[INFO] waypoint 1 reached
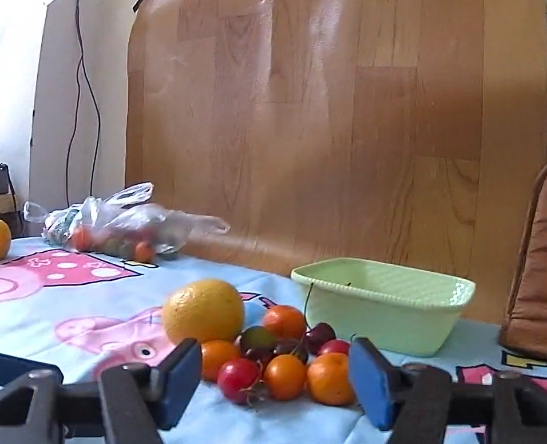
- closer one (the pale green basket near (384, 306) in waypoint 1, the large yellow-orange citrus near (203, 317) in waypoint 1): The large yellow-orange citrus.
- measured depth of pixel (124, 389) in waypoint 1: 0.079m.
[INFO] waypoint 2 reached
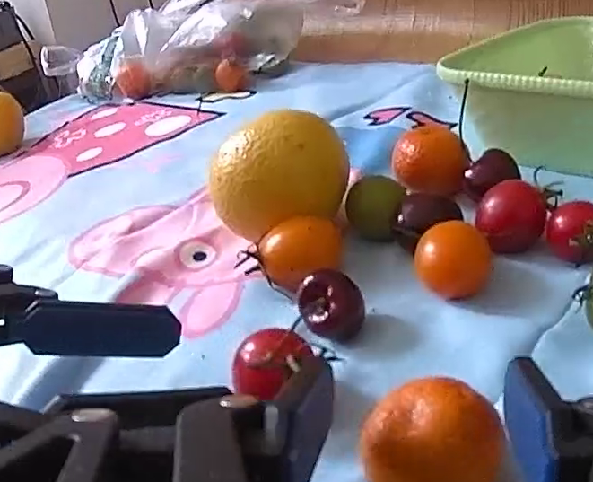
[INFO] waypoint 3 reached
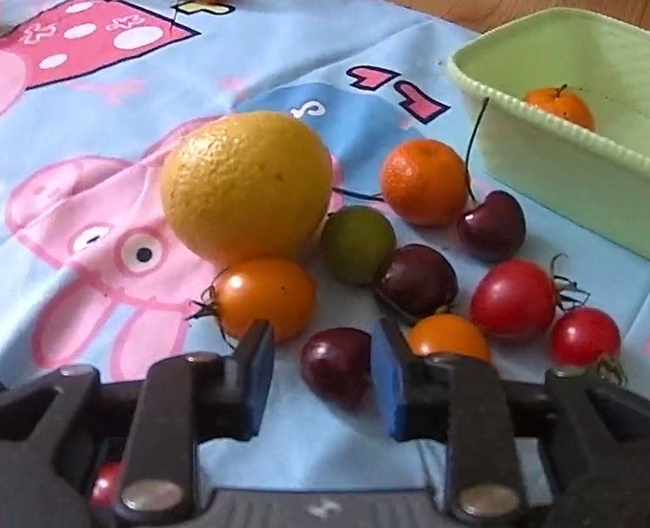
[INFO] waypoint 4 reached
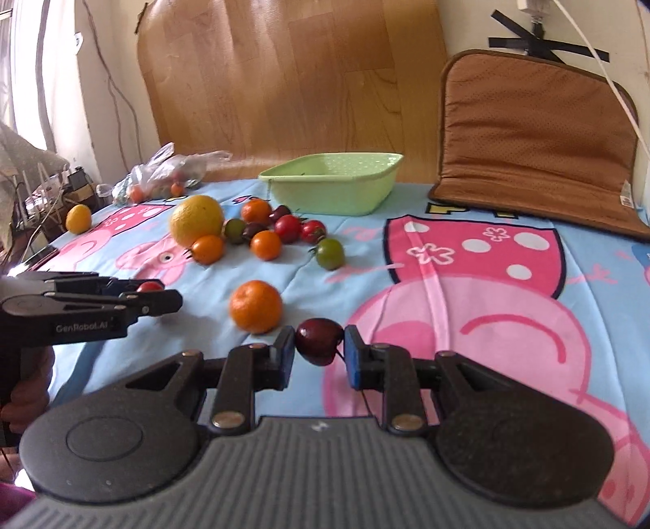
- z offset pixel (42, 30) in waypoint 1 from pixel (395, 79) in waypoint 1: 0.232m.
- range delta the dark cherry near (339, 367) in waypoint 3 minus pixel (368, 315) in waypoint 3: -0.037m.
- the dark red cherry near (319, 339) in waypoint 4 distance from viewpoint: 0.133m.
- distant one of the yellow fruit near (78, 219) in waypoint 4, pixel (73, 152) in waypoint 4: Pixel (73, 152) in waypoint 4.
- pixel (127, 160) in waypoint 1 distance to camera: 0.862m.
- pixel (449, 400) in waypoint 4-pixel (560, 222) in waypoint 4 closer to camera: Pixel (449, 400) in waypoint 4.
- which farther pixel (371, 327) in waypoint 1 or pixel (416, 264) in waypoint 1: Pixel (416, 264) in waypoint 1.
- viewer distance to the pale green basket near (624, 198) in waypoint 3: 0.209m.
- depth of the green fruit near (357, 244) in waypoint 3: 0.209m.
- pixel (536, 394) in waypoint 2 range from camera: 0.105m.
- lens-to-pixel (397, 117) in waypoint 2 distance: 0.439m.
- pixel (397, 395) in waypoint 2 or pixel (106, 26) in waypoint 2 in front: Pixel (397, 395) in waypoint 2.
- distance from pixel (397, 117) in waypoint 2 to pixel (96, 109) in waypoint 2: 0.366m.
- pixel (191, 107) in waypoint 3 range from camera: 0.321m.
